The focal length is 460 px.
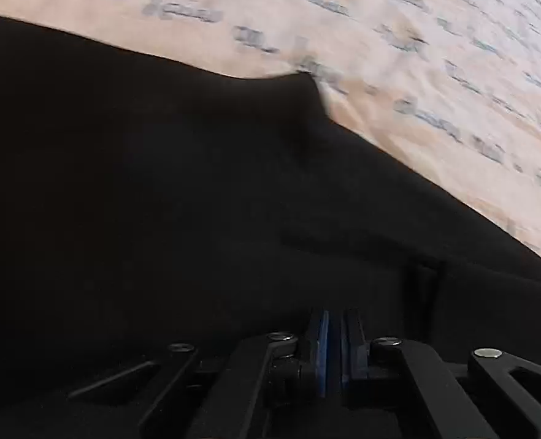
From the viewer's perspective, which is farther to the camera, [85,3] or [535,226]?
[535,226]

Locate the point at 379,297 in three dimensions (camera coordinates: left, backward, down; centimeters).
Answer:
(-4.4, -18.0, 3.2)

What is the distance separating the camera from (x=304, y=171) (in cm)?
19.3

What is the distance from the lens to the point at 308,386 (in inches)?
3.95

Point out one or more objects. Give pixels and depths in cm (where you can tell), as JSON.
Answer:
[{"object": "black pants", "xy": [116, 191]}, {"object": "script-print quilt", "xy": [411, 3], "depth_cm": 31.7}]

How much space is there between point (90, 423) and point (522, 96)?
0.382 meters

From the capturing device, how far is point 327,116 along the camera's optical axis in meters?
0.218

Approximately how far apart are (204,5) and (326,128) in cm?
9.5

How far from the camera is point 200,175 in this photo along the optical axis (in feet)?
0.566

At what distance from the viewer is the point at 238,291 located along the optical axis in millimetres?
162

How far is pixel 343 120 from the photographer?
0.752ft

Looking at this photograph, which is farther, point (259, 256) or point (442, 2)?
point (442, 2)

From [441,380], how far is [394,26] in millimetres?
271

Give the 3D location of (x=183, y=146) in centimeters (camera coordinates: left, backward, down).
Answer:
(3.4, -17.4, -2.8)

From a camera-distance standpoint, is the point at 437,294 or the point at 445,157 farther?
the point at 445,157

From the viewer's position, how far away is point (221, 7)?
225 millimetres

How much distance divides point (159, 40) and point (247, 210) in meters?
0.093

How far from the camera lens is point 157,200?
0.161 m
